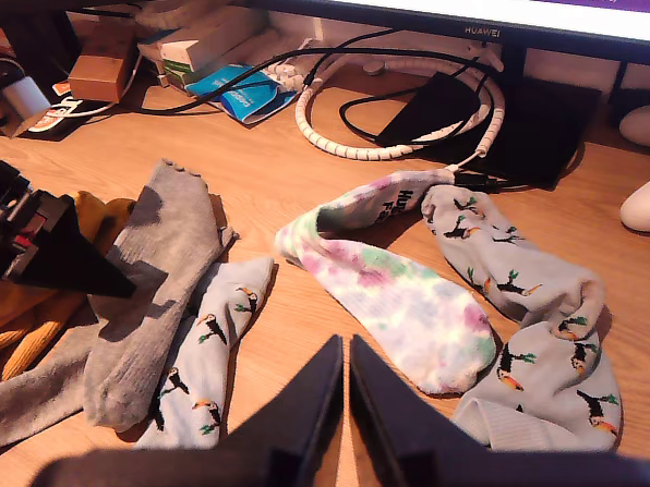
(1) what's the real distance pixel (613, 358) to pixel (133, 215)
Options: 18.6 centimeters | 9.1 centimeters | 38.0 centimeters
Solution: 38.0 centimeters
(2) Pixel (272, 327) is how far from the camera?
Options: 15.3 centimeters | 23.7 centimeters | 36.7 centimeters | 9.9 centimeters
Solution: 36.7 centimeters
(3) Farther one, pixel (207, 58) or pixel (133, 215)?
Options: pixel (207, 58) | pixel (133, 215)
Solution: pixel (207, 58)
